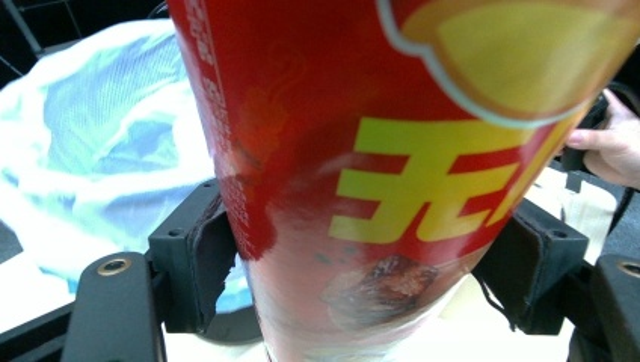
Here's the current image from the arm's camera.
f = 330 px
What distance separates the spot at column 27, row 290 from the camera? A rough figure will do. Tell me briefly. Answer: Roughly 41 cm.
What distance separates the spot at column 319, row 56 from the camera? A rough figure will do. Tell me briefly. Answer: Roughly 4 cm.
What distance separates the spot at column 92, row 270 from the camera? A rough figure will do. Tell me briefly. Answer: Roughly 6 cm.
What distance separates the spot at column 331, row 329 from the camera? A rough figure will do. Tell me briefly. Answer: Roughly 8 cm.
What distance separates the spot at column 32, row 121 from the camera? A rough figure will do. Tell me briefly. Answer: Roughly 22 cm.
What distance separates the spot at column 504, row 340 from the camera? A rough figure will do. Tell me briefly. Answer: Roughly 36 cm.
